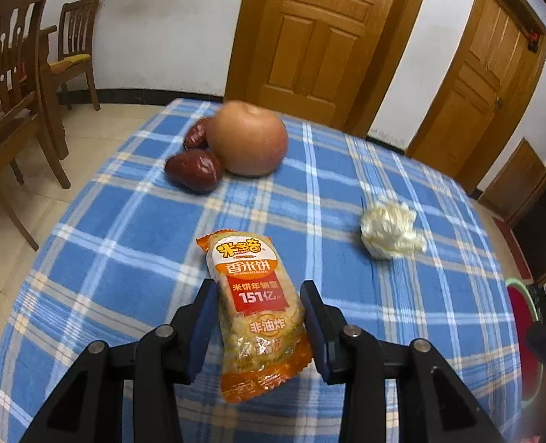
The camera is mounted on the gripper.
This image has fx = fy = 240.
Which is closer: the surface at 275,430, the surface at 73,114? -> the surface at 275,430
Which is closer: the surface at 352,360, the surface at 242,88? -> the surface at 352,360
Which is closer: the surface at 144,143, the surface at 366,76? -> the surface at 144,143
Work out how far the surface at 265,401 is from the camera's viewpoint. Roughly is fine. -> about 0.11m
